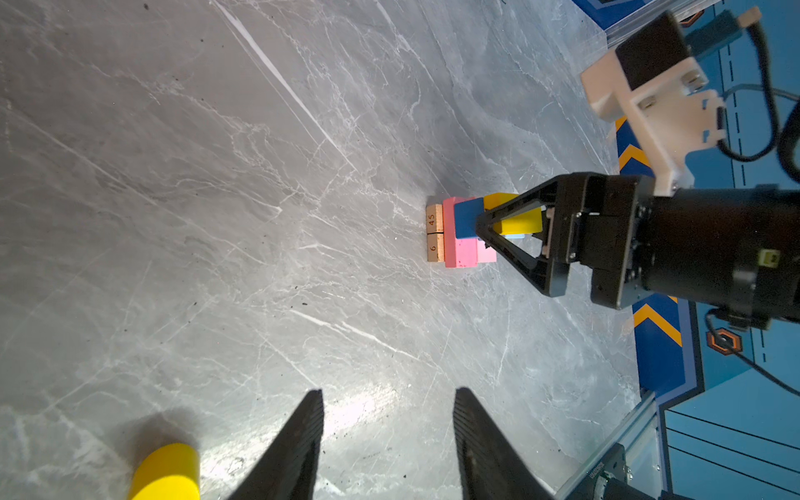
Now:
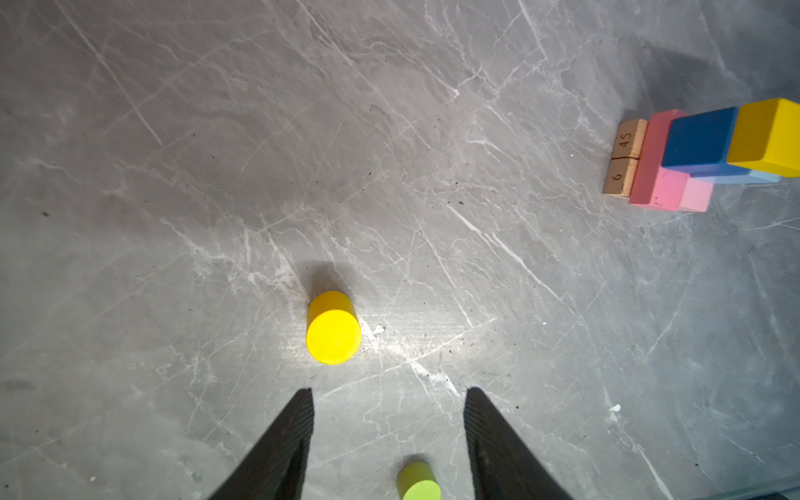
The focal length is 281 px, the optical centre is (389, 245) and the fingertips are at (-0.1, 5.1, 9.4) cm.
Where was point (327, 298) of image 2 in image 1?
[156, 459]
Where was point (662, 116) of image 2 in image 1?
[448, 201]
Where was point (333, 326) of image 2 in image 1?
[163, 497]
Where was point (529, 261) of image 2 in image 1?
[381, 335]
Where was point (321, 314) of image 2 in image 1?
[142, 490]
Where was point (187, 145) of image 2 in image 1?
out of view
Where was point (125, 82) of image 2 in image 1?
out of view
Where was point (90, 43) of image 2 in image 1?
out of view
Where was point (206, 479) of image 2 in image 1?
out of view
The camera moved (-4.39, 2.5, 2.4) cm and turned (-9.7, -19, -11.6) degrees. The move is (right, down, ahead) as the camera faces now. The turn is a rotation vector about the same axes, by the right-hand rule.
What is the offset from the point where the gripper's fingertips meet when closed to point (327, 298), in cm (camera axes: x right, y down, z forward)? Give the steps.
Match in image 1: (156, 459)
Lens distortion: small
Corrected for the turn = (156, 459) rotated by (9.7, 19, 11.6) degrees = (272, 333)
Shift in x = 272 - 327 = -55 px
Pixels from centre = 272 - 389 = -117 px
Depth = (focal length · move right - pixels from centre · move ahead) / shift = (281 · (-4.39) - (-117) · 2.4) / (-55) = (-1233.59 - (-280.8)) / (-55) = -952.79 / (-55) = 17.3 cm
Right of the camera ≈ -3.8 cm
Down from the camera ≈ 3.0 cm
From the fingertips = (right, down, depth) - fingertips = (-3.8, 3.0, 17.3) - (-0.1, 5.1, 9.4) = (-3.7, -2.1, 7.9) cm
If I closed now, would that point be between the fingertips? no
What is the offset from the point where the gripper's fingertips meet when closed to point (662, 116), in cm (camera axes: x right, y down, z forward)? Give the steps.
Match in image 1: (448, 201)
Lens distortion: small
Corrected for the turn = (448, 201) rotated by (9.7, 19, 11.6) degrees = (577, 166)
Shift in x = 577 - 662 = -85 px
Pixels from centre = 577 - 389 = 188 px
Depth = (focal length · move right - pixels from centre · move ahead) / shift = (281 · (-4.39) - 188 · 2.4) / (-85) = (-1233.59 - 451.2) / (-85) = -1684.79 / (-85) = 19.8 cm
Right of the camera ≈ 19.3 cm
Down from the camera ≈ -8.5 cm
From the fingertips = (right, down, depth) - fingertips = (19.3, -8.5, 19.8) - (-0.1, 5.1, 9.4) = (19.4, -13.6, 10.4) cm
If I closed now, would that point be between the fingertips? no
